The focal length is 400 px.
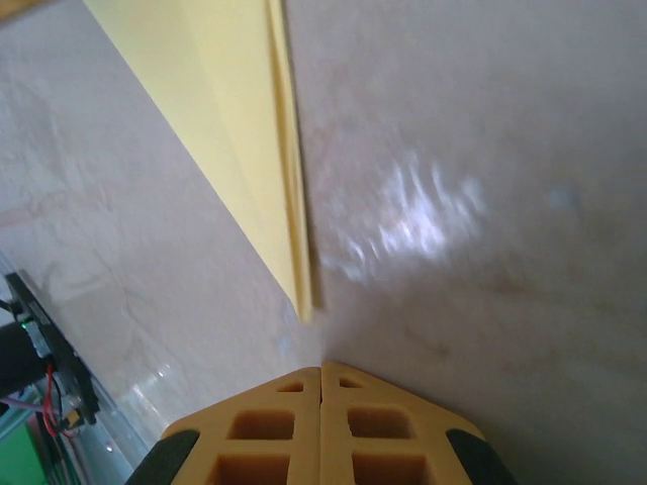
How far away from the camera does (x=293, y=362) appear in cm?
10.3

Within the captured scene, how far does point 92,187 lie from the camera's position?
16.4 cm

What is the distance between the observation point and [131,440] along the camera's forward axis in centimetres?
29.6

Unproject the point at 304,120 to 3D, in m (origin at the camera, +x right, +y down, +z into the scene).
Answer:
(-0.003, -0.022, 0.072)

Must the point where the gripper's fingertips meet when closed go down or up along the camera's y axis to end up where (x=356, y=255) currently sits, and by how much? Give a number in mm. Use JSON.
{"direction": "up", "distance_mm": 31}

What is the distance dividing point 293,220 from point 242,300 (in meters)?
0.038

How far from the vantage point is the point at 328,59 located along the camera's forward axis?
64 millimetres

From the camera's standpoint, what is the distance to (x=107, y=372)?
0.895ft

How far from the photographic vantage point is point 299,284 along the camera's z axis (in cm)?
8.7

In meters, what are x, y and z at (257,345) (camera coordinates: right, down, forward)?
(-0.018, 0.030, 0.113)

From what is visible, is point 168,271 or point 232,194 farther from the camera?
point 168,271

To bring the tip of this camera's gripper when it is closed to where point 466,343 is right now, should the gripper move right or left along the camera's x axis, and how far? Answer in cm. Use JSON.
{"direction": "right", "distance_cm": 2.3}

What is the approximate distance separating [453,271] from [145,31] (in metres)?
0.093

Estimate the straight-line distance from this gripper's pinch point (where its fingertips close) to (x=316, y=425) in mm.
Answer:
29

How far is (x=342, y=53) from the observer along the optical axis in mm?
62

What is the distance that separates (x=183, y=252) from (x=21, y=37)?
12.2cm

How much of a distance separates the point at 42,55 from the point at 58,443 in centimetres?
67.6

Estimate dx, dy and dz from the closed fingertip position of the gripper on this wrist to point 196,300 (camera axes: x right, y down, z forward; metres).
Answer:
(-0.042, -0.014, 0.037)

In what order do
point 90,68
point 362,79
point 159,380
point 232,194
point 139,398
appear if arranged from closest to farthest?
point 362,79, point 232,194, point 90,68, point 159,380, point 139,398

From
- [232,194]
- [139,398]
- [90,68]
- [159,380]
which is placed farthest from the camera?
[139,398]

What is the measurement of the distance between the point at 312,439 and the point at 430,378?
2.4 cm

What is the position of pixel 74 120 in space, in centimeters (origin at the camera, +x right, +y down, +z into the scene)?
(-9.5, -4.6, 15.2)

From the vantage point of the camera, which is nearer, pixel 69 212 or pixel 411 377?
pixel 411 377

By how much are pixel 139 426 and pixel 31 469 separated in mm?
529

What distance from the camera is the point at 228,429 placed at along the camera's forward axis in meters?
0.065

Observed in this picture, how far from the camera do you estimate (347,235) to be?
0.074 metres
